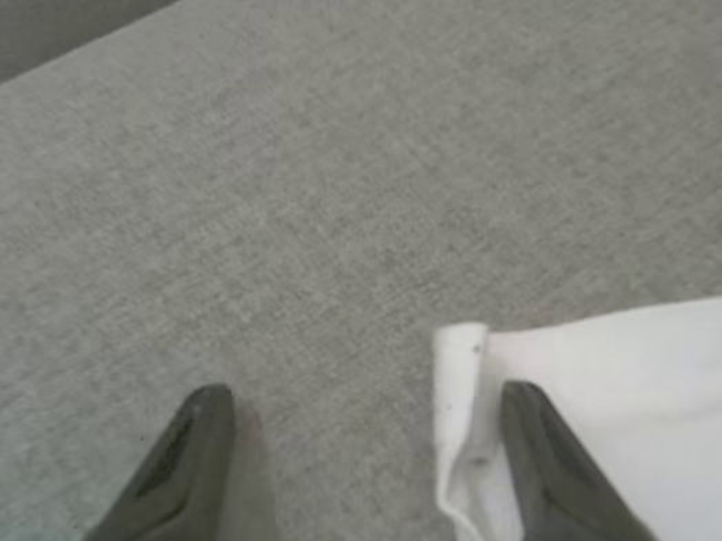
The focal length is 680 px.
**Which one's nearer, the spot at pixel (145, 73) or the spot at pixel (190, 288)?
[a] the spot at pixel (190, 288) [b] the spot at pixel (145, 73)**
a

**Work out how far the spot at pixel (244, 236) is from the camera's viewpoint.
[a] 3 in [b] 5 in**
b

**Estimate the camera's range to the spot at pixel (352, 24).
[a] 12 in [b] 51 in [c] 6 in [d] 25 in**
c

